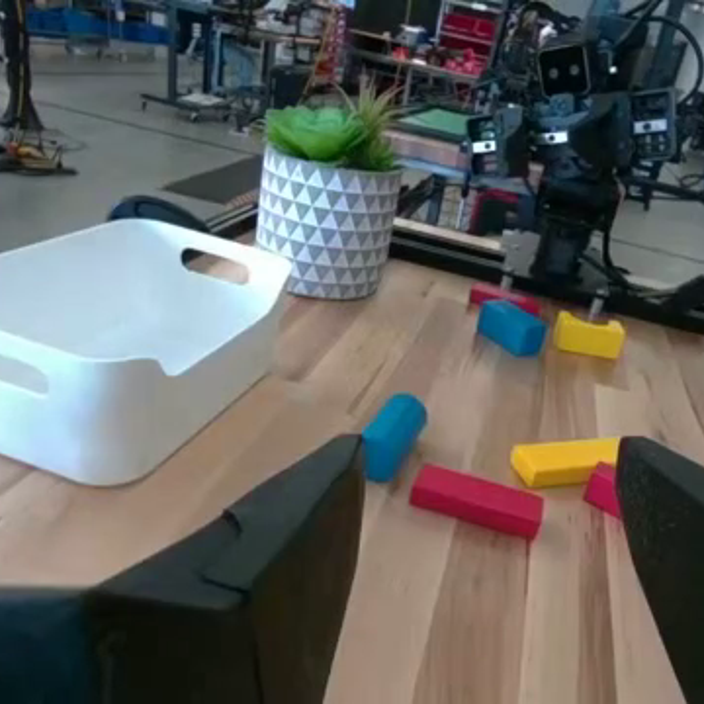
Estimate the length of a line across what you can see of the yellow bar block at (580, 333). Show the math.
Actual size ~ 6.4 cm
Endpoints: (557, 329), (622, 342)
Apparent size = sqrt((622 - 557)**2 + (342 - 329)**2) = 66 px
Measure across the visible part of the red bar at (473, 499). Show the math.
Actual size ~ 7.5 cm
Endpoints: (415, 482), (541, 520)
Apparent size = sqrt((541 - 415)**2 + (520 - 482)**2) = 132 px
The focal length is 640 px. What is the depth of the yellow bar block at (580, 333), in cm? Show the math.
Distance = focal length * actual size / apparent size = 640 * 6.4 / 66 = 62.1 cm
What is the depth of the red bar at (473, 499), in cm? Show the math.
Distance = focal length * actual size / apparent size = 640 * 7.5 / 132 = 36.4 cm
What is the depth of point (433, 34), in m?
3.929
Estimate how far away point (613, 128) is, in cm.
55.0
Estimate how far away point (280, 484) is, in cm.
8.3
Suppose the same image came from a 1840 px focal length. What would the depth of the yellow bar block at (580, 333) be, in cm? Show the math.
Distance = focal length * actual size / apparent size = 1840 * 6.4 / 66 = 178.4 cm
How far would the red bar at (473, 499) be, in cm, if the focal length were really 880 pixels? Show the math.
Distance = focal length * actual size / apparent size = 880 * 7.5 / 132 = 50.0 cm
